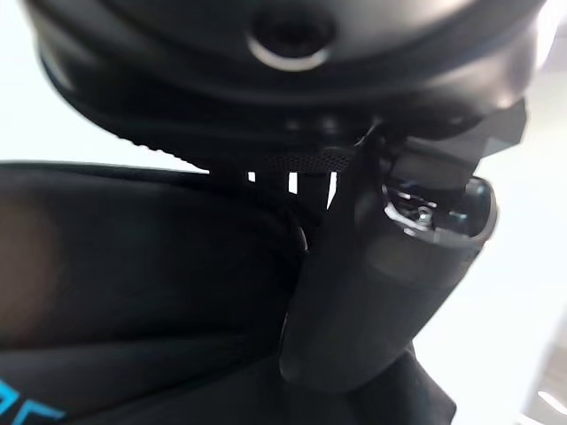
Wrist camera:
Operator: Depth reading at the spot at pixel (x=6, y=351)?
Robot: 11.4cm
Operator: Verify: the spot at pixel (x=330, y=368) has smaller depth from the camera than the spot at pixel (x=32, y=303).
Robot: Yes
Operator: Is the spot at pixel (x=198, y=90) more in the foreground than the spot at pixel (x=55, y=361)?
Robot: Yes
